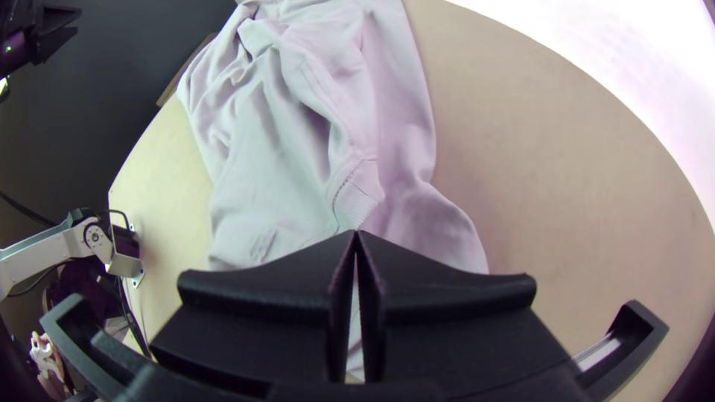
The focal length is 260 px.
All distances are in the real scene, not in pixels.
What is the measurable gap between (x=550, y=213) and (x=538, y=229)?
0.020m

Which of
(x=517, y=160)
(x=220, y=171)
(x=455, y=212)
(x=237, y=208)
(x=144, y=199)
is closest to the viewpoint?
(x=455, y=212)

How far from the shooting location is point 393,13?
1.098 ft

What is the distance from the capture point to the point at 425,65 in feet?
0.921

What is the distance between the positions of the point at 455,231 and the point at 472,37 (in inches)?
10.13

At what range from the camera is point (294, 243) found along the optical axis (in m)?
0.221

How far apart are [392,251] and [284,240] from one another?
0.173 m

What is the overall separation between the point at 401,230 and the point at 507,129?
0.488ft

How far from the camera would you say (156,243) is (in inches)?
11.49

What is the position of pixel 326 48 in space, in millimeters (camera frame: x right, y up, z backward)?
(-36, 146, -283)

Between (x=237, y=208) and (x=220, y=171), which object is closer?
(x=237, y=208)

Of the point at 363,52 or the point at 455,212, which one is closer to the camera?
the point at 455,212

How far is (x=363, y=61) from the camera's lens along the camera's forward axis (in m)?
0.280

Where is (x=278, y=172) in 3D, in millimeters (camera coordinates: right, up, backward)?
(-79, -3, -252)

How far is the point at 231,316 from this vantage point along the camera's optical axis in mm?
37

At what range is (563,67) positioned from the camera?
230mm

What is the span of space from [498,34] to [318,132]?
276 mm

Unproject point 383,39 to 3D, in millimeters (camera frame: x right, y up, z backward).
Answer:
(38, 177, -315)

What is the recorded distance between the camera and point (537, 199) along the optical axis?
0.626ft

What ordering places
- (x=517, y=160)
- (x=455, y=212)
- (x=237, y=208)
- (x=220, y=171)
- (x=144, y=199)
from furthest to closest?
(x=144, y=199) > (x=220, y=171) > (x=237, y=208) > (x=517, y=160) > (x=455, y=212)

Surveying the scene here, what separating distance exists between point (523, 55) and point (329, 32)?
0.845 ft

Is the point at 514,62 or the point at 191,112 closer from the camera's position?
the point at 514,62

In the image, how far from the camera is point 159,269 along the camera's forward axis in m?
0.272
